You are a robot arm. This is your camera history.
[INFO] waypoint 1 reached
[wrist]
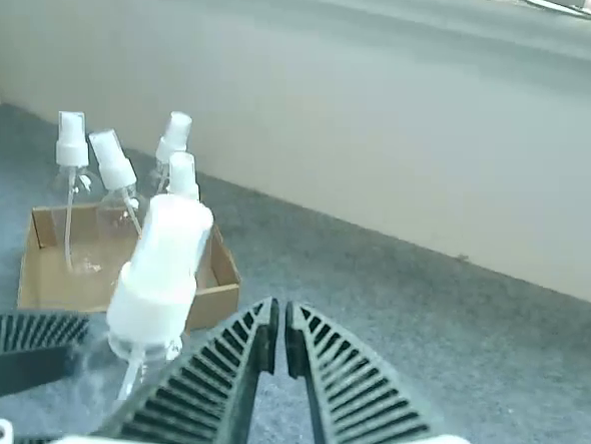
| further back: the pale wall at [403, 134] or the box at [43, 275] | pale wall |
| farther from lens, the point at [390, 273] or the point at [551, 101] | point at [390, 273] |
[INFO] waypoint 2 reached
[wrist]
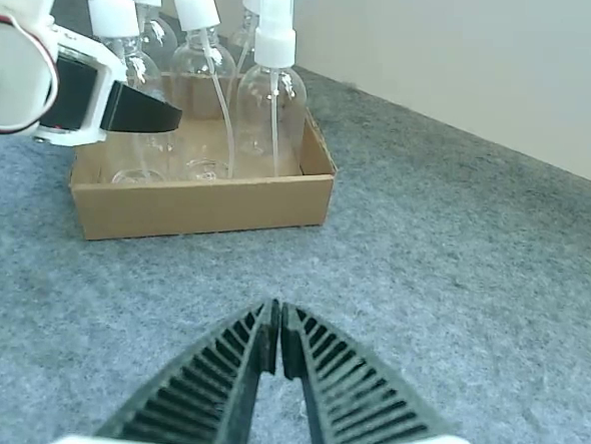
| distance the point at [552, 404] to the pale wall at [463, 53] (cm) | 31.4 |
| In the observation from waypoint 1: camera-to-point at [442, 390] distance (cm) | 35.2 |
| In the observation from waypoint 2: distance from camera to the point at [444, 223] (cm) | 33.2 |
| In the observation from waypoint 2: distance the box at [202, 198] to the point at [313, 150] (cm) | 9.8 |
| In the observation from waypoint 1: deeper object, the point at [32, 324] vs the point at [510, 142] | point at [510, 142] |
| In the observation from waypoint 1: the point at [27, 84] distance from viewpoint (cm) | 70.9 |
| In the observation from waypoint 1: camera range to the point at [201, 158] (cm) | 62.0 |
